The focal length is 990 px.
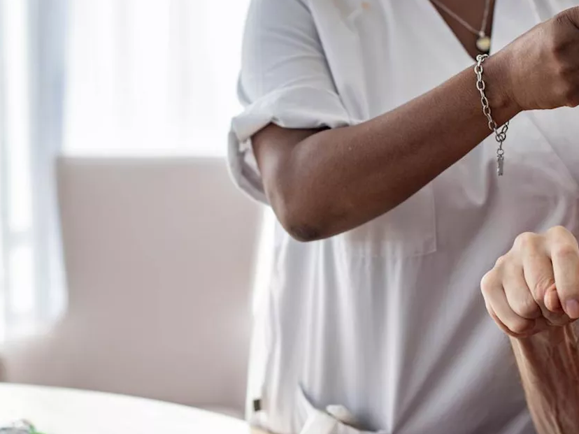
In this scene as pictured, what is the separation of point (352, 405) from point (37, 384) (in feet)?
3.81

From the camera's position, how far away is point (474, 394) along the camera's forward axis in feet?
4.12

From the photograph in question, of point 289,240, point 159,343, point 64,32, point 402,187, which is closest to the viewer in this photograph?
point 402,187

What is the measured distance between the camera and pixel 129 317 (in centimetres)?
223

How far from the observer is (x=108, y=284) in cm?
224

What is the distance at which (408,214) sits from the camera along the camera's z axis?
4.16 feet

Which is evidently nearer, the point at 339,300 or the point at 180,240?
the point at 339,300

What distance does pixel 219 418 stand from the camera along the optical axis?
53.4 inches

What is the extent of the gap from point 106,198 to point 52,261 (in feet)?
1.93

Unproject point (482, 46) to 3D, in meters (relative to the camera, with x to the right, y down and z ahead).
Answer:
(0.27, -0.24, 1.38)

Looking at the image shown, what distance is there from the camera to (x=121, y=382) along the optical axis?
2.23 metres

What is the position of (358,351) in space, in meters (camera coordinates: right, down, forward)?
(0.09, 0.18, 1.30)

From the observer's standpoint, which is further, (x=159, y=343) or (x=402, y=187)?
(x=159, y=343)

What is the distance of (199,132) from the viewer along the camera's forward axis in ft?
8.96

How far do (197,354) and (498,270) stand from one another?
1386mm

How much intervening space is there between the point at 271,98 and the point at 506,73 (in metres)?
0.34

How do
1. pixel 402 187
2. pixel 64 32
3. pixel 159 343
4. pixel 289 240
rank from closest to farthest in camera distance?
pixel 402 187
pixel 289 240
pixel 159 343
pixel 64 32

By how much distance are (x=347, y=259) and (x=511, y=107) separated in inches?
13.6

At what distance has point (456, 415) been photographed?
4.13ft

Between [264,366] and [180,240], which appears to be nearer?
[264,366]

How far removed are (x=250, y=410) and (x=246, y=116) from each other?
446 millimetres

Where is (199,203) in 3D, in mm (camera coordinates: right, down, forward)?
(-205, -30, 2254)

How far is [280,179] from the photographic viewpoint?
122cm
